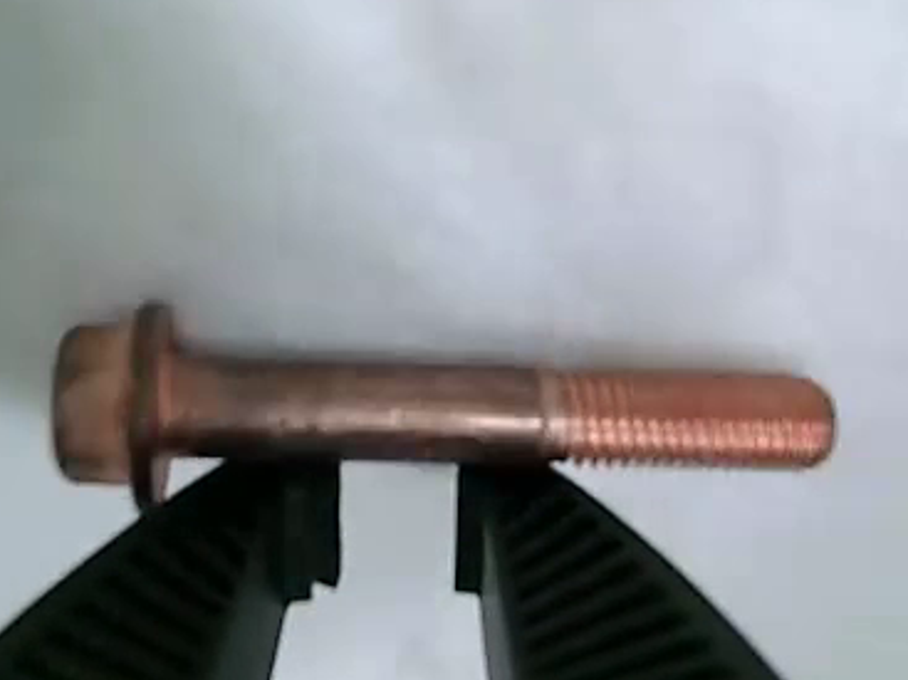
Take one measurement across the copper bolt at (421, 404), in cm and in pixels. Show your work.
Physical size ≈ 8.2 cm
Endpoints: (53, 404), (832, 404)
Size in pixels = 832 - 53 = 779 px
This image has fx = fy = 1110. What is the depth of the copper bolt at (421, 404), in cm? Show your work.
Depth = focal length · physical size / size in pixels = 1110 · 8.2 / 779 = 11.7 cm
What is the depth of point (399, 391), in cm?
11.4
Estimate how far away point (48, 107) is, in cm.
10.3
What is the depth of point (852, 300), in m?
0.12
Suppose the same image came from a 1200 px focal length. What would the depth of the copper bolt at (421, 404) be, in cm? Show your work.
Depth = focal length · physical size / size in pixels = 1200 · 8.2 / 779 = 12.6 cm
